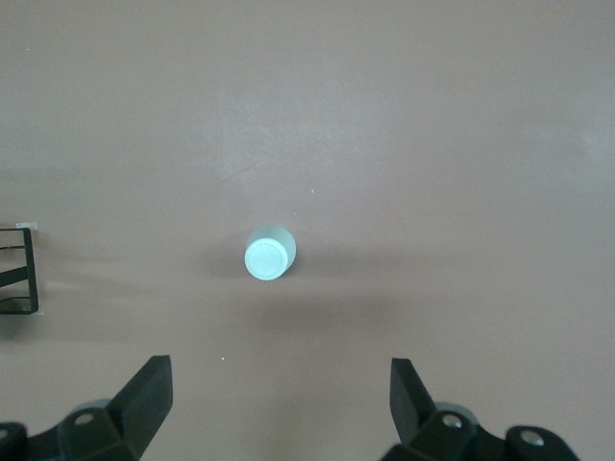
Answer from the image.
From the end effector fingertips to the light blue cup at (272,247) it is 12.6 inches.
